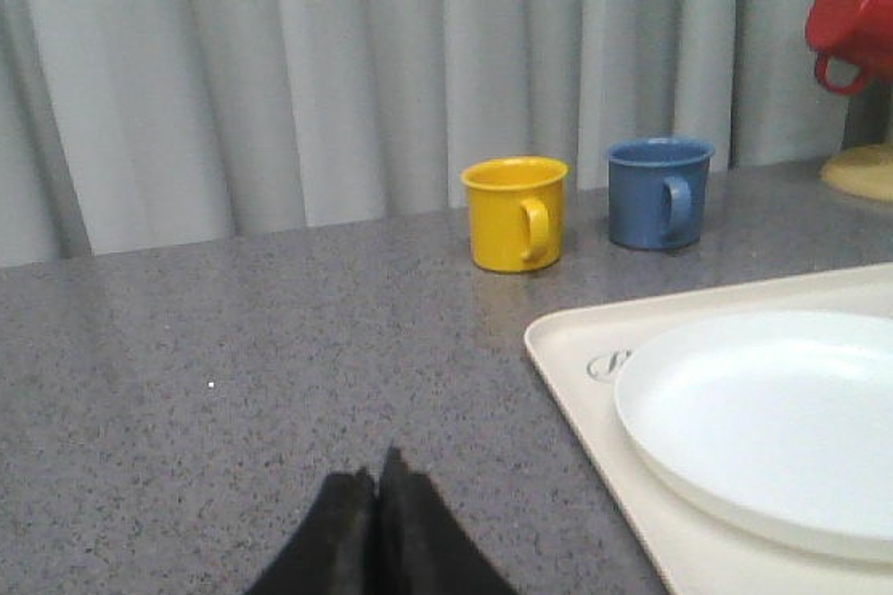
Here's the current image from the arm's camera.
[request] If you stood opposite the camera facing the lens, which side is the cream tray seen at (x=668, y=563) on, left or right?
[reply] left
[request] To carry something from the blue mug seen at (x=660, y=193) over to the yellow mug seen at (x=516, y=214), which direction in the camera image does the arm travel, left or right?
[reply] left
